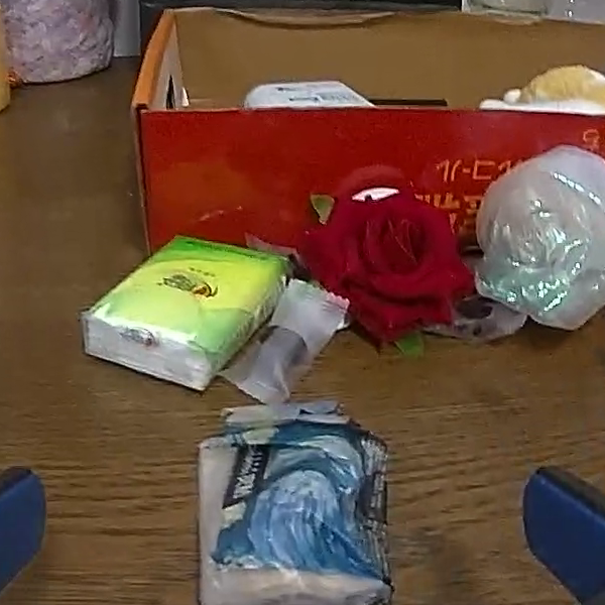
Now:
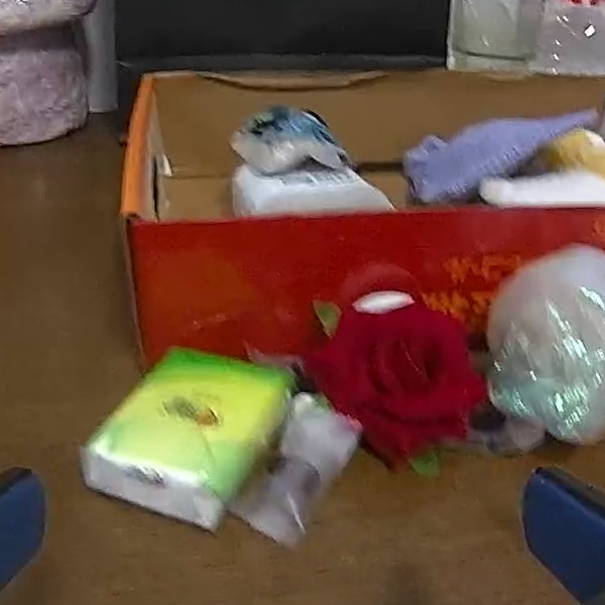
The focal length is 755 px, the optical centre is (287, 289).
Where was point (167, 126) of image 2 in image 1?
[186, 53]
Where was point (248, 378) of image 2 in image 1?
[245, 260]
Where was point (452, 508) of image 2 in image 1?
[434, 384]
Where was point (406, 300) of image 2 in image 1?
[398, 192]
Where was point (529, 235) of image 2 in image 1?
[519, 140]
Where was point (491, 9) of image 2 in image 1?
out of view
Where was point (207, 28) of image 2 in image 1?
out of view
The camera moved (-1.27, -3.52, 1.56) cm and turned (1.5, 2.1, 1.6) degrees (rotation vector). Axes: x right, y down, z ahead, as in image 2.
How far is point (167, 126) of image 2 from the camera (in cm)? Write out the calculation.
Same point in image 1: (186, 53)
Lens distortion: too large to triangulate
Depth ~ 47.9 cm
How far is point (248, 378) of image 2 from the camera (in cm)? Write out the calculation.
Same point in image 1: (245, 260)
Lens distortion: small
Without the rotation = (245, 260) rotated by (-1.5, -2.1, -1.6) degrees = (217, 281)
Disparity in y = 281 - 378 = -97 px
Pixels from centre = 281 - 289 = -8 px
Depth = (focal length * move down - pixels from centre * move ahead) / disparity = (755 * (-3.52) - (-8) * 1.56) / (-97) = (-2657.6 - (-12.48)) / (-97) = -2645.12 / (-97) = 27.3 cm
